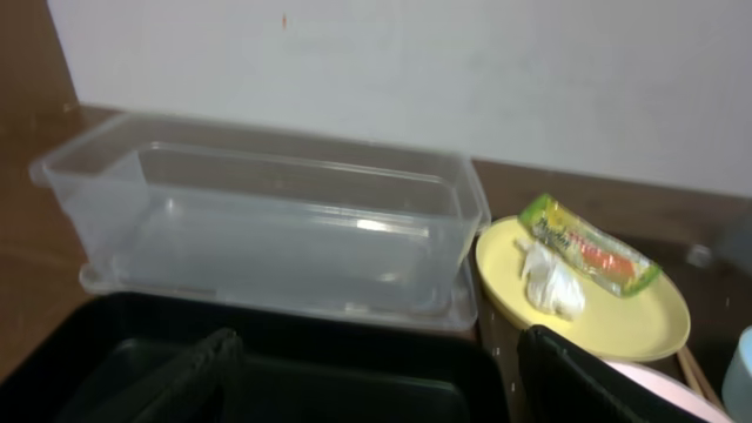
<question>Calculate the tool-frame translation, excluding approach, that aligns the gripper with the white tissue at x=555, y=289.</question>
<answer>right 149 mm, then down 127 mm</answer>
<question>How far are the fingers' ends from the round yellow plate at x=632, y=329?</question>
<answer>323 mm</answer>
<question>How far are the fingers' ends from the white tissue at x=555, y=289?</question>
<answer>272 mm</answer>
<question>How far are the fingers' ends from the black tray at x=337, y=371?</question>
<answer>186 mm</answer>
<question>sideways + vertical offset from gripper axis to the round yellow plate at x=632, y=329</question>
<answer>right 218 mm, then down 161 mm</answer>
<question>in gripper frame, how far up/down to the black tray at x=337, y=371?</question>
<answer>down 142 mm</answer>
